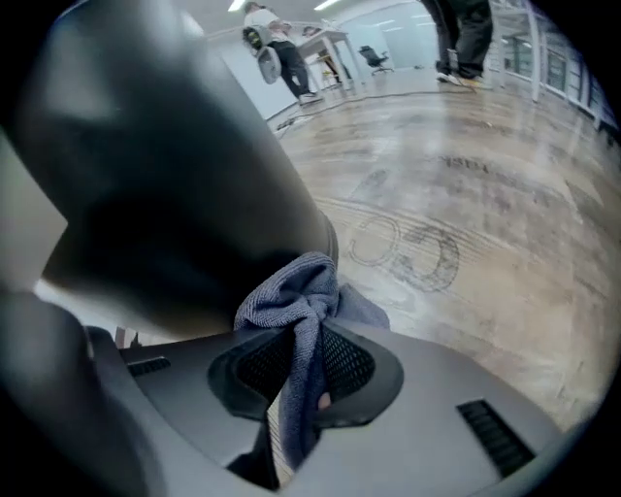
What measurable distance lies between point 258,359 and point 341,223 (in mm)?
162

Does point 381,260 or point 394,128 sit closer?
point 381,260

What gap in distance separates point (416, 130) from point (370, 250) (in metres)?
0.31

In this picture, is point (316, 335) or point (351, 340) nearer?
point (351, 340)

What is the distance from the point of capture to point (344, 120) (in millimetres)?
427

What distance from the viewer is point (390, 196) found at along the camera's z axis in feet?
0.55

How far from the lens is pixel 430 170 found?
0.16m

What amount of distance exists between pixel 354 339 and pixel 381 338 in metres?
0.01

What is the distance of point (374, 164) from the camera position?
217mm

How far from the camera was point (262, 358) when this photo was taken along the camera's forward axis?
0.07m

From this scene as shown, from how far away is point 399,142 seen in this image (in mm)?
221

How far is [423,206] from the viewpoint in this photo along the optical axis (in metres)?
0.14

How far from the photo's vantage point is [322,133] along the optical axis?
1.416ft

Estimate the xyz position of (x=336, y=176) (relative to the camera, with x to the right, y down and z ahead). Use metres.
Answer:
(0.050, -0.127, 0.245)

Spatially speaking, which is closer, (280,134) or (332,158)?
(332,158)

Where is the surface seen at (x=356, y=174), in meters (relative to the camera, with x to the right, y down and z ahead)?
(0.079, -0.120, 0.222)

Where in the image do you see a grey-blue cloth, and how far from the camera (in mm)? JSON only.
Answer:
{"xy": [304, 290], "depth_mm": 106}

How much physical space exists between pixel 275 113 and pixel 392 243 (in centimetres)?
451.9
